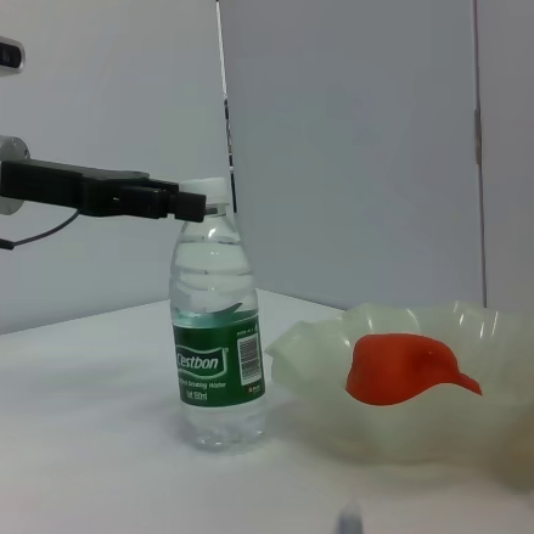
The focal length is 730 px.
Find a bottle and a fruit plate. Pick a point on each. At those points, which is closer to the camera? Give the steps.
Bottle: at (215, 337), depth ≈ 47.4 cm
Fruit plate: at (416, 417), depth ≈ 42.4 cm
Comparison: 42.4 < 47.4
Closer to the camera: fruit plate
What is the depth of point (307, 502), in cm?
41.8
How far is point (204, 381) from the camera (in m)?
0.480
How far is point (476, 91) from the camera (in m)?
0.642
